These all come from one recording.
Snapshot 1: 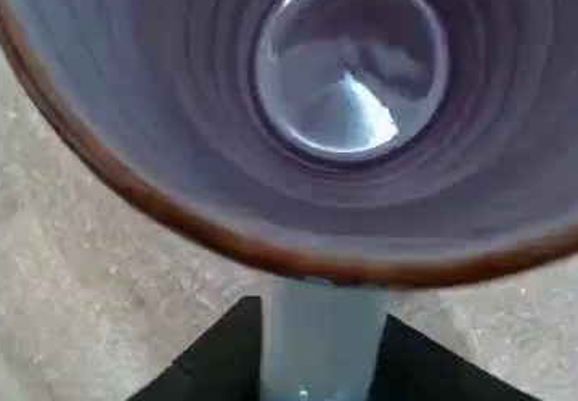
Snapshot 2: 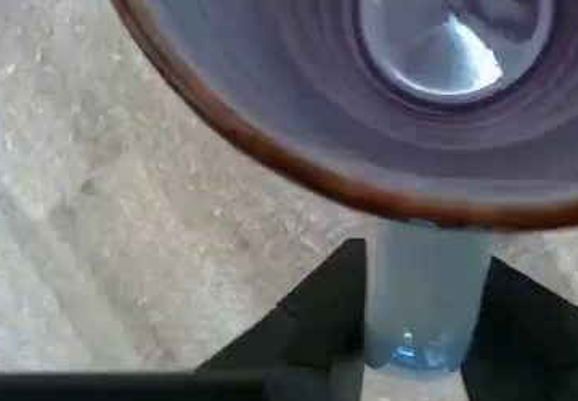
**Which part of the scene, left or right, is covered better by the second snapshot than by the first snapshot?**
left

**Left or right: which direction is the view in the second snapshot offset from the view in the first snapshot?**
left

